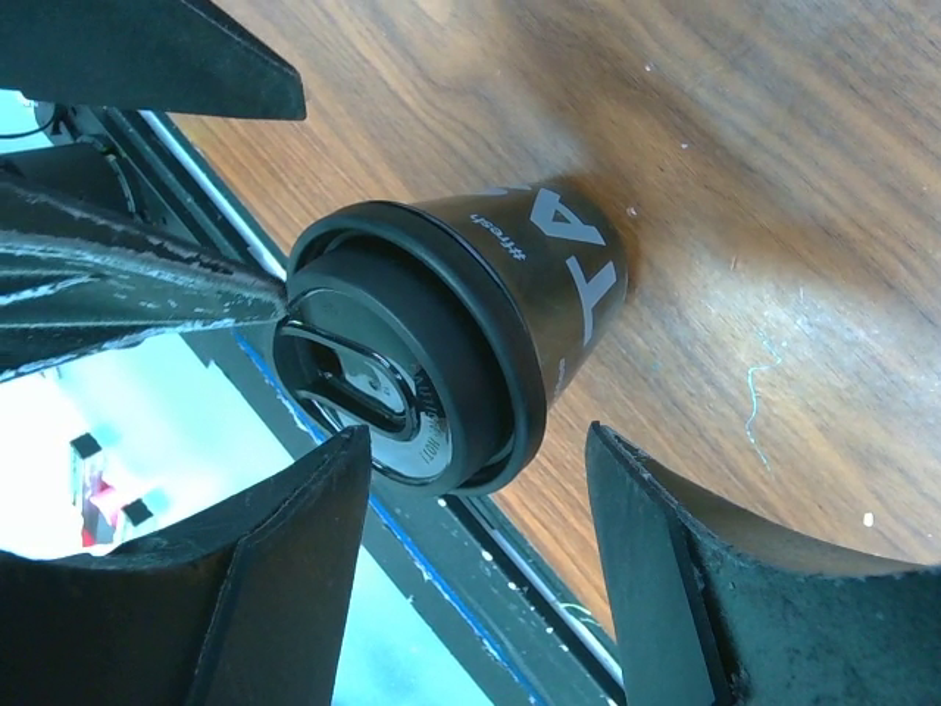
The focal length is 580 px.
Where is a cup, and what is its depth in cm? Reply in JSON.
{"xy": [458, 346], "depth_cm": 13.5}
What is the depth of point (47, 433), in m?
0.868
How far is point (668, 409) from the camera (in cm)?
23.4
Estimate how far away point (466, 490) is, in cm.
16.1
